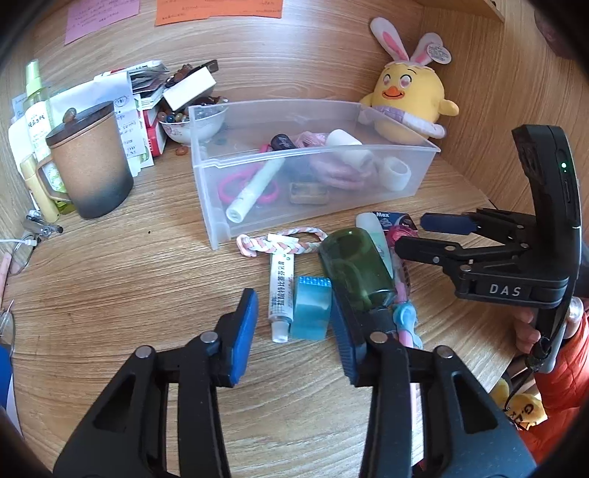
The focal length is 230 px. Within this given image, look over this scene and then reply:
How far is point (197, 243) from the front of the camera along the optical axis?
180mm

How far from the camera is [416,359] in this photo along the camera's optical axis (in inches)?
2.64

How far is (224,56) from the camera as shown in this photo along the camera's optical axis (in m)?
0.271

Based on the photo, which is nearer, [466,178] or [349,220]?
[349,220]

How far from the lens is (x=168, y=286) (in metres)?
0.149

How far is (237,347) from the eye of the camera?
74mm

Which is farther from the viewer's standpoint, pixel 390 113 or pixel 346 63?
pixel 346 63

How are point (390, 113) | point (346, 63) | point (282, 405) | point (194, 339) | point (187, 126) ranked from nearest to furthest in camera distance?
point (194, 339)
point (282, 405)
point (187, 126)
point (390, 113)
point (346, 63)

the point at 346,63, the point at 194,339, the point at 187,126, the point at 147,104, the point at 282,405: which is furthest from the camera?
the point at 346,63

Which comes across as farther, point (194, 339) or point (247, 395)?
point (247, 395)

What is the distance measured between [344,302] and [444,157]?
45.7 cm

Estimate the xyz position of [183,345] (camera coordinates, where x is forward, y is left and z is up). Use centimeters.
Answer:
(12.2, 7.2, -6.9)

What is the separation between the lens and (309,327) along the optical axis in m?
0.122

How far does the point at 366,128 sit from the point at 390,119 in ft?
0.173

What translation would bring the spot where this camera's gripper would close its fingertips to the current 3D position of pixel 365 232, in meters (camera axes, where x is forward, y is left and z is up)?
(0.024, -0.050, 0.039)

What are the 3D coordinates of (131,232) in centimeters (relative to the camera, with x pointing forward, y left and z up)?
(18.0, 16.0, 0.6)

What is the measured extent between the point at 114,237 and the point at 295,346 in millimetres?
197

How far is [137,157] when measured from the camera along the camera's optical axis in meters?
0.243

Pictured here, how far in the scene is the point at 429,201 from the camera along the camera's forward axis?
10.36 inches

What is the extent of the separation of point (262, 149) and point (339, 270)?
205 millimetres

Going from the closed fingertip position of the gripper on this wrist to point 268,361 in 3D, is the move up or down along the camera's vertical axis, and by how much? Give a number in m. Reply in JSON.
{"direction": "down", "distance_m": 0.041}

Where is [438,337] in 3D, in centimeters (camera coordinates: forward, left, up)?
(13.8, -11.1, -7.7)

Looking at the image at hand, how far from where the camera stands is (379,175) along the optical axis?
204 mm

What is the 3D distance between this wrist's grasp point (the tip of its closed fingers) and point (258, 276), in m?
0.045

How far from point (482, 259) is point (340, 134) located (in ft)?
0.600

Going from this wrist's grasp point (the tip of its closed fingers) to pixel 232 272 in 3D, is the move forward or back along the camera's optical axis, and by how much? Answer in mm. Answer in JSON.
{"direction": "forward", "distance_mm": 35}

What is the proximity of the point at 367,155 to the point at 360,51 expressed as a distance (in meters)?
0.349
